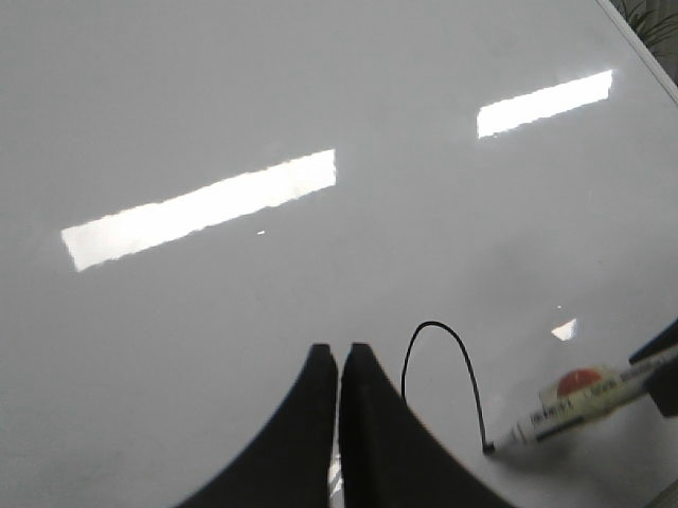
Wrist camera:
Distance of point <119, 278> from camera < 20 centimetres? no
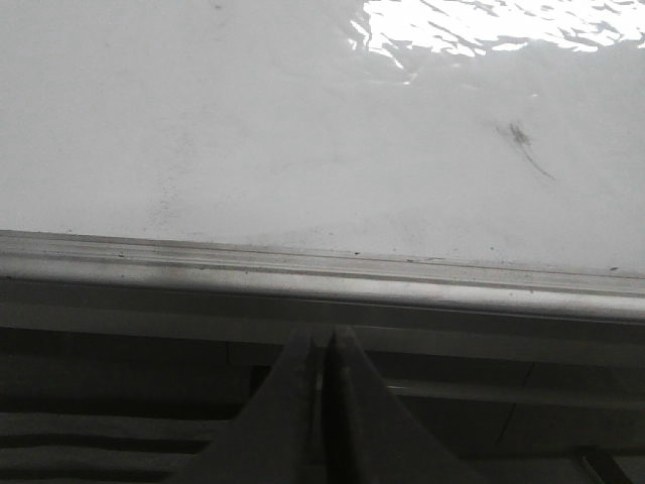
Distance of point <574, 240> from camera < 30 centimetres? yes
